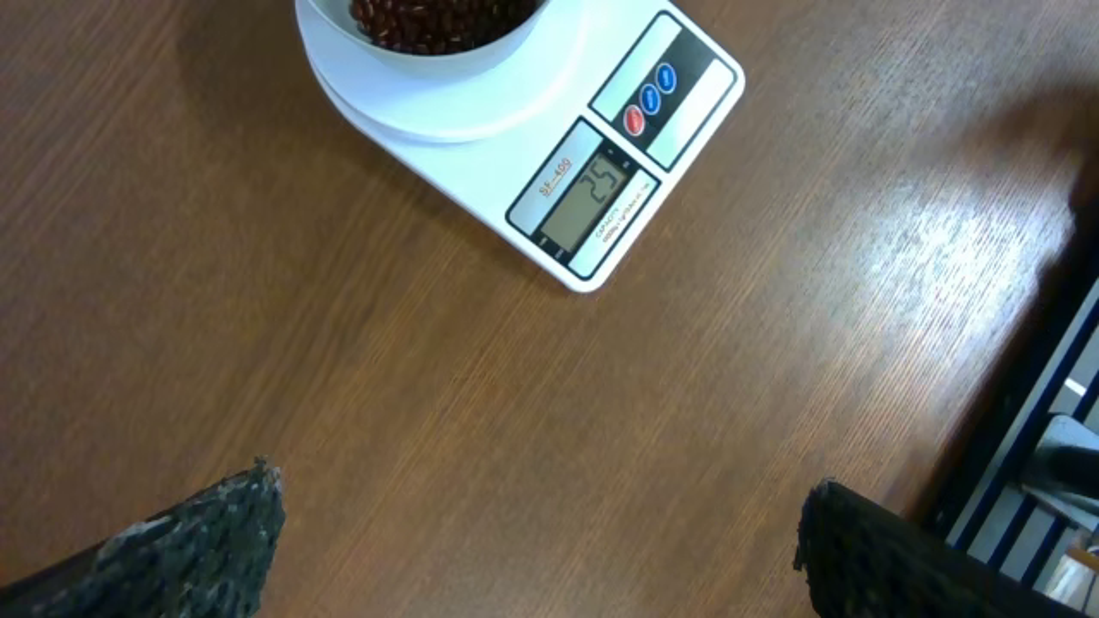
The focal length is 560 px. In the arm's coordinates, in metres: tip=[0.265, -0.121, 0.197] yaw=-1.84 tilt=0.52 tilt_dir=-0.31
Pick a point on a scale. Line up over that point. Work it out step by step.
Scale: at (555, 139)
Going straight down, the gripper lands at: (539, 395)
Gap right in the image ≈ 0.007 m
Gap up in the image ≈ 0.133 m
Image right, in the arm's axes = (cos(yaw), sin(yaw)) = (cos(-1.84), sin(-1.84)) = (-0.266, -0.964)
Image up, in the arm's axes = (-sin(yaw), cos(yaw)) = (0.964, -0.266)
Move = gap right * image right + gap up * image up = 0.007 * (-0.266, -0.964) + 0.133 * (0.964, -0.266) = (0.126, -0.042) m
New position = tip + move = (0.265, -0.121) + (0.126, -0.042) = (0.391, -0.163) m
Length of the move = sqrt(0.126^2 + (-0.042)^2) = 0.133 m
Lined up before the move (within 0.02 m)? 0.133 >= 0.02, so no
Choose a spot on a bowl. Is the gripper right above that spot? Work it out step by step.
Bowl: at (459, 66)
Going straight down, the gripper lands at: (539, 395)
Gap right in the image ≈ -0.036 m
Gap up in the image ≈ 0.147 m
Image right, in the arm's axes = (cos(yaw), sin(yaw)) = (cos(-1.84), sin(-1.84)) = (-0.266, -0.964)
Image up, in the arm's axes = (-sin(yaw), cos(yaw)) = (0.964, -0.266)
Move = gap right * image right + gap up * image up = -0.036 * (-0.266, -0.964) + 0.147 * (0.964, -0.266) = (0.151, -0.004) m
New position = tip + move = (0.265, -0.121) + (0.151, -0.004) = (0.416, -0.125) m
Length of the move = sqrt(0.151^2 + (-0.004)^2) = 0.151 m
Lined up (within 0.02 m)? 0.151 >= 0.02, so no
